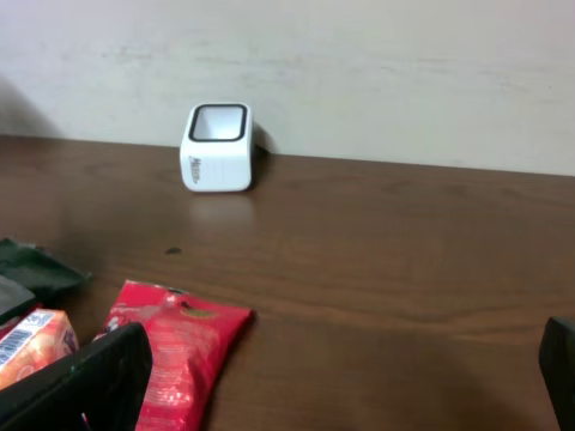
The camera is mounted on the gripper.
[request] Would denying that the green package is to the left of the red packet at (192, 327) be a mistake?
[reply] yes
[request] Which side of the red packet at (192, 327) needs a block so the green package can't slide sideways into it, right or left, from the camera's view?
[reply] left
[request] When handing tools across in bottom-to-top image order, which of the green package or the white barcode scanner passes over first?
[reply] the green package
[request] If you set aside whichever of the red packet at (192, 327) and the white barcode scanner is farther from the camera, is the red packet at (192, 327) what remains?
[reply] yes
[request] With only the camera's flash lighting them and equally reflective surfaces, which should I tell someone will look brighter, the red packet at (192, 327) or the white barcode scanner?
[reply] the red packet
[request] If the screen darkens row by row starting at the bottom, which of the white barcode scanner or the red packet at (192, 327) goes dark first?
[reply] the red packet
